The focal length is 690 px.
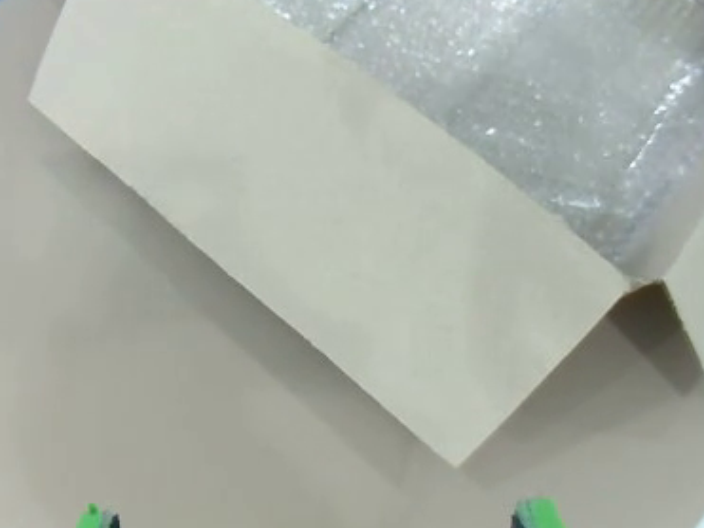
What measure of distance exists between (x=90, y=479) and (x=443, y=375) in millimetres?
220

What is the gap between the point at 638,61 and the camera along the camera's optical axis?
1.368ft

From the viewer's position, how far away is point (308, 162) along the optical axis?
33.7 cm

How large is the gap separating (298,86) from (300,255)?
8.5 cm

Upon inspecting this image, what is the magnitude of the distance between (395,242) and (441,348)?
2.21 inches

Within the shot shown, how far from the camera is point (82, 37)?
373 mm

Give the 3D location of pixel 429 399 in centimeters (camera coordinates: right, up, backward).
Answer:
(4.0, -6.8, -34.2)

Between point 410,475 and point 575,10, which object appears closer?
point 410,475

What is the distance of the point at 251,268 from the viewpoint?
0.36 metres

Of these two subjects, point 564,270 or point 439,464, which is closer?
point 564,270

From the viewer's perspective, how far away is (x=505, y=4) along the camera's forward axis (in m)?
0.43

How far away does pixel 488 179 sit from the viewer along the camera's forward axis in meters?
0.31

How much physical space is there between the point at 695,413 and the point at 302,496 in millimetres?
243

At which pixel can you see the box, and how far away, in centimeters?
[346,228], 33.7 centimeters

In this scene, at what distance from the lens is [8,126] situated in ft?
1.41

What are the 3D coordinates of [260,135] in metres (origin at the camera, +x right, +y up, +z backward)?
(-0.045, 0.065, -0.343)

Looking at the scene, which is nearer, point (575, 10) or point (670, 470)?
point (670, 470)

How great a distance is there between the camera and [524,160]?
1.322ft
